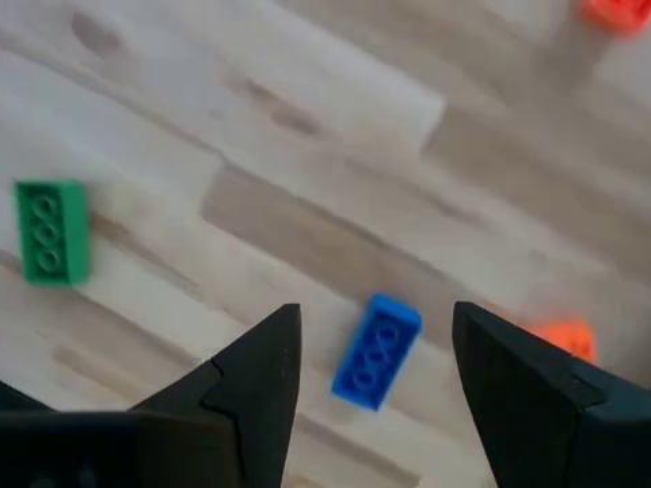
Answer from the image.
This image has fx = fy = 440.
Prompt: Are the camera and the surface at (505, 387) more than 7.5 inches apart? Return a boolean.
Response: false

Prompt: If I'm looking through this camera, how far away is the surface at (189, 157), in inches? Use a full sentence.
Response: Looking through the camera, the surface at (189, 157) is about 10.7 inches away.

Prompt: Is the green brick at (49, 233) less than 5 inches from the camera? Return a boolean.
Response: false

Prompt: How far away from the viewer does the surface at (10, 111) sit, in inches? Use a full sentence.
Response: The image puts the surface at (10, 111) at a depth of 11.0 inches.

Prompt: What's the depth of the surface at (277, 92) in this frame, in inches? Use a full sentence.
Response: The scene depth at the surface at (277, 92) is 10.1 inches.

